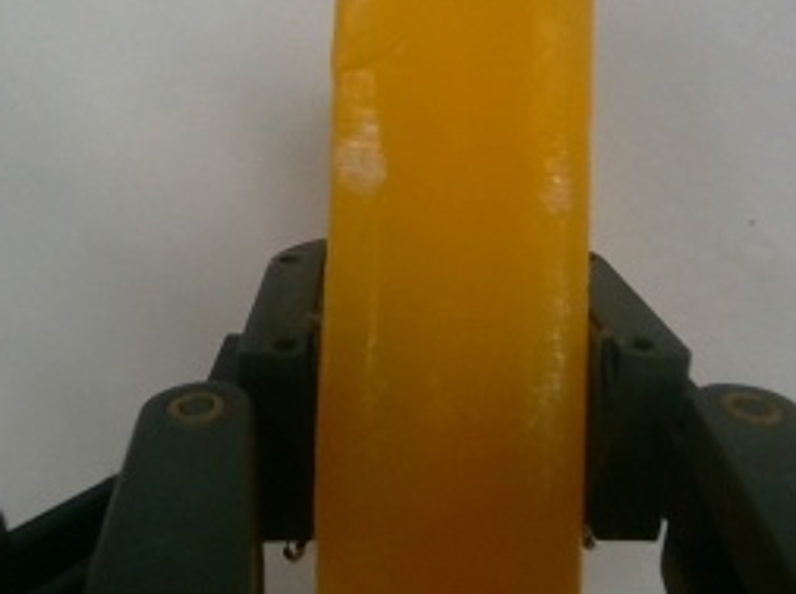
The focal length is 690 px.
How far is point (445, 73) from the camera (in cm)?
7.6
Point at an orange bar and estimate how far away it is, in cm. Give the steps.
Location: (454, 281)
Opposite edges: (327, 266), (585, 272)
Apparent span = √((585 − 327)² + (272 − 266)²) = 258 px
Actual span ≈ 2.9 cm
Depth = focal length × actual span ÷ apparent span = 690 × 2.9 ÷ 258 = 7.8 cm
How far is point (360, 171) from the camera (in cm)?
7.6
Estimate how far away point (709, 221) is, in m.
0.134
